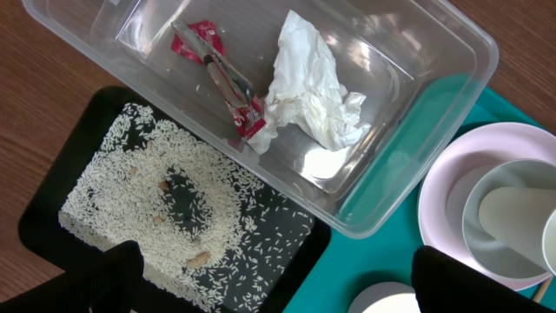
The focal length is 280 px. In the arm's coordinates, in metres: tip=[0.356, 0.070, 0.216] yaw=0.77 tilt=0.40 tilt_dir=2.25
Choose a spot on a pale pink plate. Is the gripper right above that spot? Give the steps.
Pale pink plate: pixel (500, 143)
Going straight down, the gripper lands at: (269, 176)
Error right in the image ~ 0.259 m
Error up in the image ~ 0.041 m
Image right, in the arm's axes = (cos(yaw), sin(yaw)) = (cos(0.77), sin(0.77)) = (0.718, 0.696)
Image up, in the arm's axes = (-sin(yaw), cos(yaw)) = (-0.696, 0.718)
Move = error right * image right + error up * image up = 0.259 * (0.718, 0.696) + 0.041 * (-0.696, 0.718) = (0.157, 0.210) m
Goal = tip + move = (0.356, 0.070) + (0.157, 0.210) = (0.513, 0.280) m
Distance to move = sqrt(0.157**2 + 0.210**2) = 0.262 m
Lined up (within 0.02 m)? 0.262 >= 0.02, so no
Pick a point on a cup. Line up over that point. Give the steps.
Cup: pixel (516, 209)
Going straight down, the gripper lands at: (269, 176)
Error right in the image ~ 0.231 m
Error up in the image ~ -0.020 m
Image right, in the arm's axes = (cos(yaw), sin(yaw)) = (cos(0.77), sin(0.77)) = (0.718, 0.696)
Image up, in the arm's axes = (-sin(yaw), cos(yaw)) = (-0.696, 0.718)
Move = error right * image right + error up * image up = 0.231 * (0.718, 0.696) + (-0.020) * (-0.696, 0.718) = (0.180, 0.146) m
Goal = tip + move = (0.356, 0.070) + (0.180, 0.146) = (0.536, 0.216) m
Distance to move = sqrt(0.180**2 + 0.146**2) = 0.232 m
Already lined up (within 0.02 m)? 0.232 >= 0.02, so no
